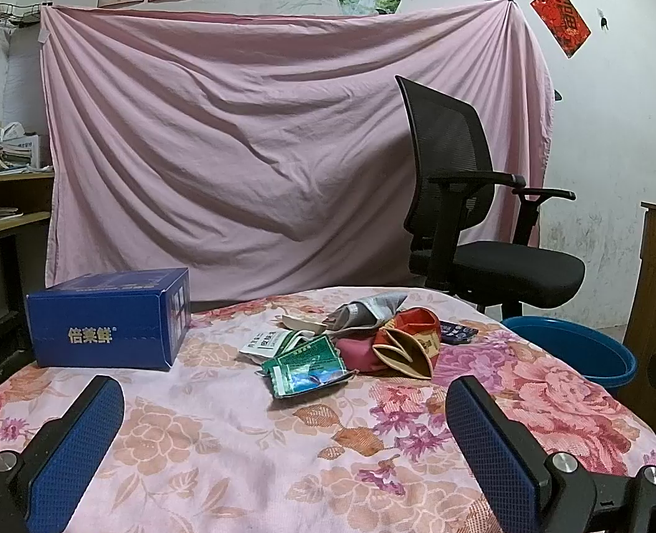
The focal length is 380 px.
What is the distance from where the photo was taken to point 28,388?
25.2cm

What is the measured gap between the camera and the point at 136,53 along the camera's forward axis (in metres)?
1.055

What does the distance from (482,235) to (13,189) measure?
1.728 m

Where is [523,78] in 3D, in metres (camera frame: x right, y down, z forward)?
(0.825, -0.759, 1.286)

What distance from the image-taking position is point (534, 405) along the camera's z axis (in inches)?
10.83

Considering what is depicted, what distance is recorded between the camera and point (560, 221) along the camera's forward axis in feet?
5.169

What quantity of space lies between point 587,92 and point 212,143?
1.813 meters

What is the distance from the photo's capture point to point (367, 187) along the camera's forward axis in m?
1.319

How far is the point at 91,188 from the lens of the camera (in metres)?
1.088

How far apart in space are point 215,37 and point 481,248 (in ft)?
3.617

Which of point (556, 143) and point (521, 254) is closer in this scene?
point (521, 254)

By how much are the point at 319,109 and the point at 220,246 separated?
583 mm

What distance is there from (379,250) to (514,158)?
69.6 cm

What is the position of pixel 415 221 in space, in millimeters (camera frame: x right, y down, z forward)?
(235, -118, 997)

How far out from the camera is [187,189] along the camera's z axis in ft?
3.904

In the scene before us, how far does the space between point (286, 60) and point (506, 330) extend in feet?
3.717

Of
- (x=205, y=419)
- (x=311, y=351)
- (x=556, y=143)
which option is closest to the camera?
(x=205, y=419)

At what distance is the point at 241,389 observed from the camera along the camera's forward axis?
30.3 centimetres

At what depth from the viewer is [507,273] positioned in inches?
30.95

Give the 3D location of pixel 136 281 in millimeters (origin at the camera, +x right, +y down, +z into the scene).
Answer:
(-198, 15, 362)

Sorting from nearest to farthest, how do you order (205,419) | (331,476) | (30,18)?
(331,476), (205,419), (30,18)

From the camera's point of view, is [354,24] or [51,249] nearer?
[51,249]
